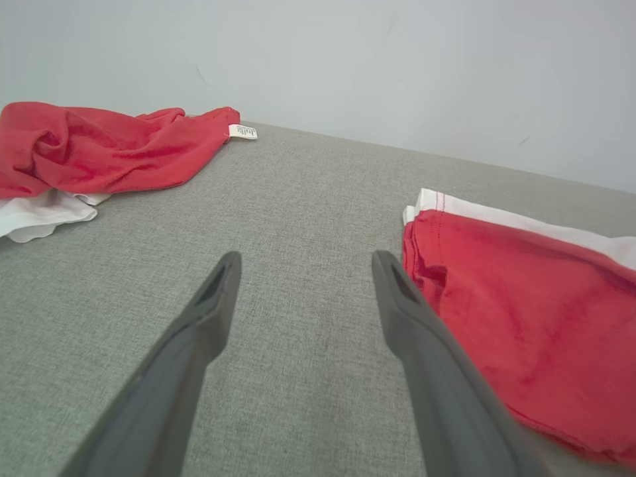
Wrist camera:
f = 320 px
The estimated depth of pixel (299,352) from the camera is 18 centimeters.
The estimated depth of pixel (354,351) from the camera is 18 centimeters.
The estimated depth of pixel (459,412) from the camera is 6 centimeters.
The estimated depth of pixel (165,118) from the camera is 38 centimeters.
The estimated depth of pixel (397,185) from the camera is 33 centimeters.
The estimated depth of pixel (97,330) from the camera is 17 centimeters.
